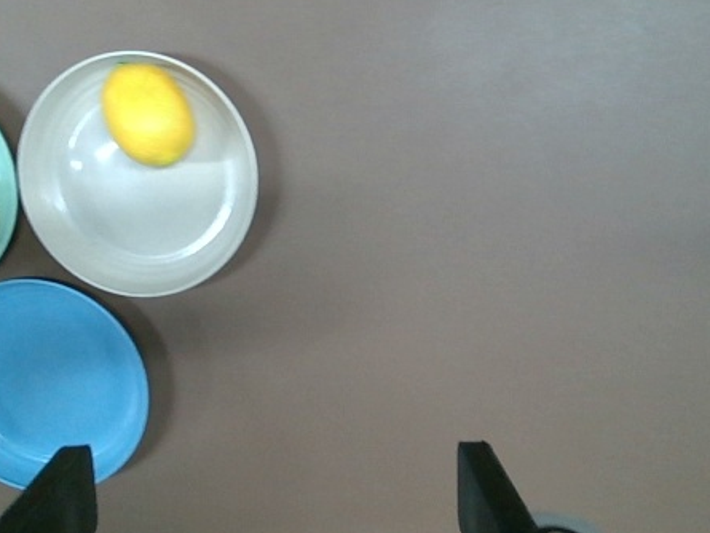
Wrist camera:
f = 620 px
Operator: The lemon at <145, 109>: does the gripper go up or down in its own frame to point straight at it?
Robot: Up
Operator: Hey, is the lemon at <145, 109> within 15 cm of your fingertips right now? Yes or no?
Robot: No
